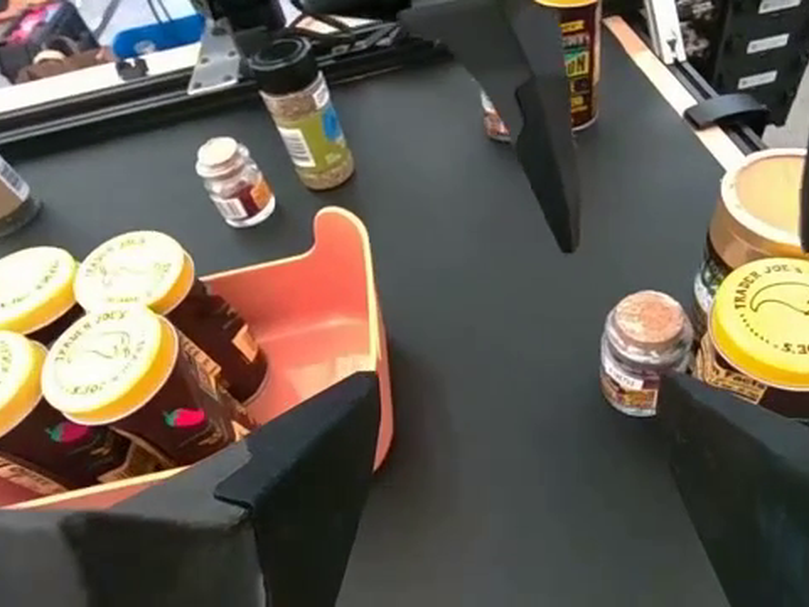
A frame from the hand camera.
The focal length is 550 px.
Q1. The tiny pinkish-lidded jar near (649, 351) is not as close as the yellow-lidded jar near (784, 329) to which side edge of the photo, left or right? Return JSON.
A1. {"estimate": "right"}

Q2. After trading the spots of the yellow-lidded jar near (784, 329) and the tiny pinkish-lidded jar near (649, 351), which way would the tiny pinkish-lidded jar near (649, 351) have moved in the picture, right or left? Return JSON.
A2. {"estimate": "right"}

